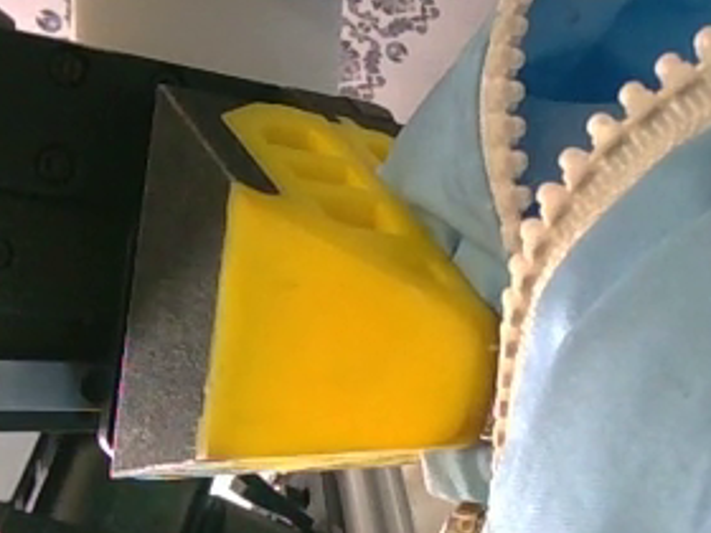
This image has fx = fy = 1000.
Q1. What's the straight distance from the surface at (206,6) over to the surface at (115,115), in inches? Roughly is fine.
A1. 1

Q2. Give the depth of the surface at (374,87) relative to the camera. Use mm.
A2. 705

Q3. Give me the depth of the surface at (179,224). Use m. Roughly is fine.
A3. 0.14

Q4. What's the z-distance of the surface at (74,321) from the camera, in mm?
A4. 174

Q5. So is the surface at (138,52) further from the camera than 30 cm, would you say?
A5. no

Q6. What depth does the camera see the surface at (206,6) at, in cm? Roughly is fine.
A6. 18

